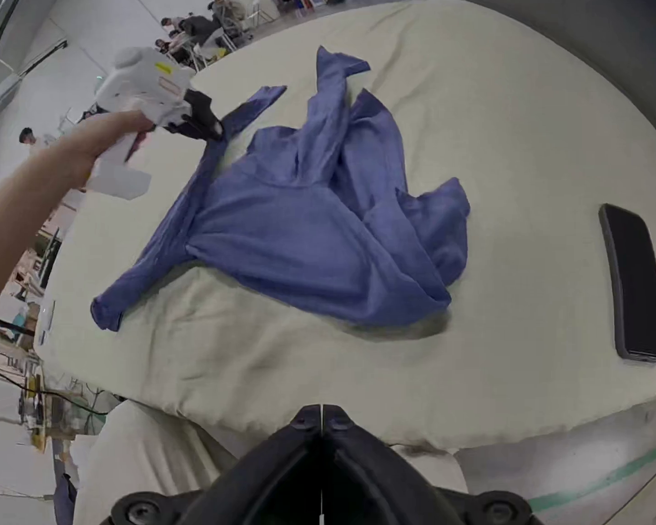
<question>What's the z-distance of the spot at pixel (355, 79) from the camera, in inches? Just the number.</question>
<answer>15.3</answer>
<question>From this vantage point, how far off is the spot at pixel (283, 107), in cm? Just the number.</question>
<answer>41.8</answer>
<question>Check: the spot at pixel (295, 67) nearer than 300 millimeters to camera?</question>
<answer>no</answer>
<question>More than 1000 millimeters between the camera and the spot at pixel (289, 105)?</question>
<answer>no</answer>
